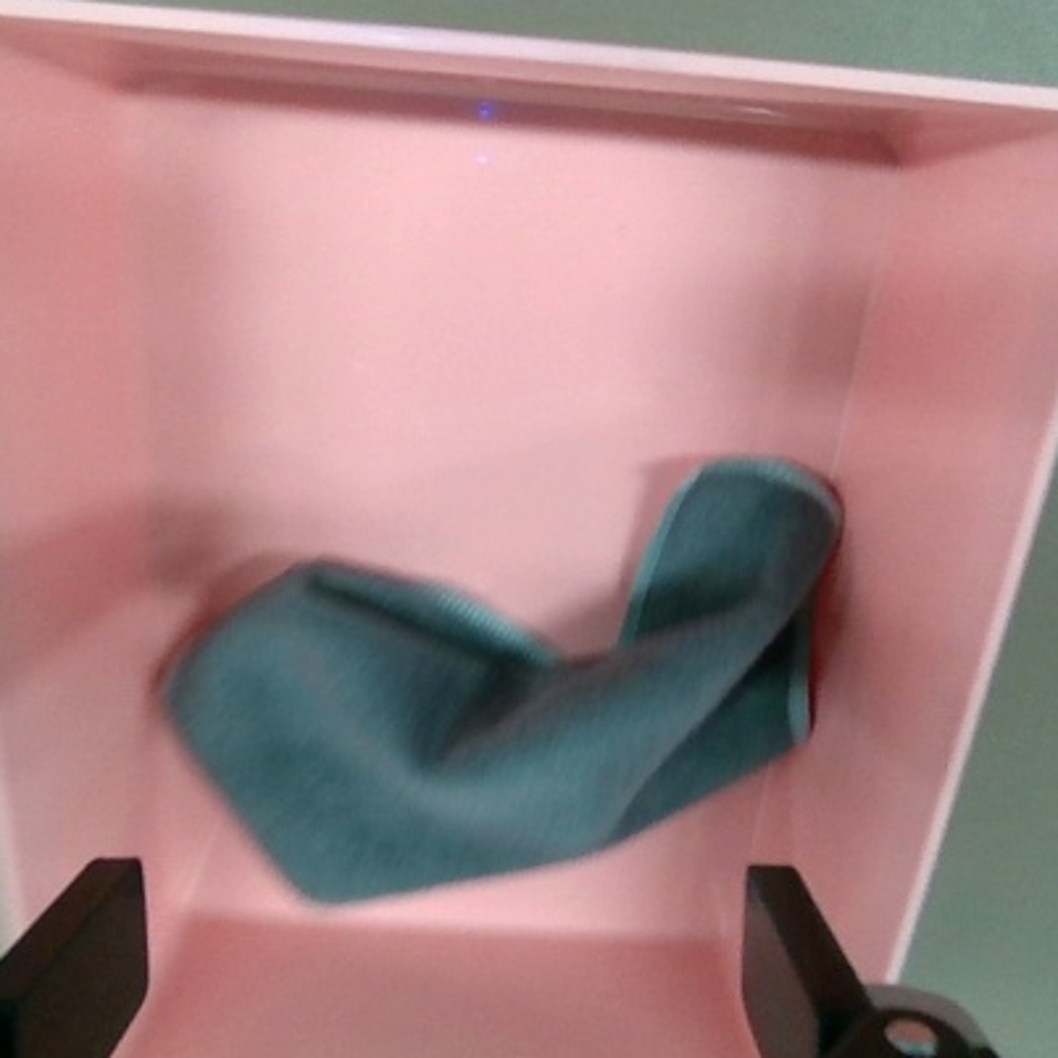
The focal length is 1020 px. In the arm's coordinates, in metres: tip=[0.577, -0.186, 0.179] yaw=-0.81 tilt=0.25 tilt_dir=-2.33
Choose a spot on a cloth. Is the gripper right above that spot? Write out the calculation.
Cloth: pixel (517, 725)
Where the gripper would land: (474, 503)
Gap right in the picture ≈ 0.012 m
Gap up in the picture ≈ -0.060 m
Picture right, in the arm's axes = (cos(yaw), sin(yaw)) = (cos(-0.81), sin(-0.81)) = (0.689, -0.724)
Picture up, in the arm's axes = (-sin(yaw), cos(yaw)) = (0.724, 0.689)
Move = gap right × picture right + gap up × picture up = 0.012 × (0.689, -0.724) + (-0.060) × (0.724, 0.689) = (-0.035, -0.050) m
Target = tip + move = (0.577, -0.186) + (-0.035, -0.050) = (0.542, -0.236) m
Distance to move = √((-0.035)² + (-0.050)²) = 0.061 m
Lined up (within 0.02 m)? 0.061 ≥ 0.02, so no
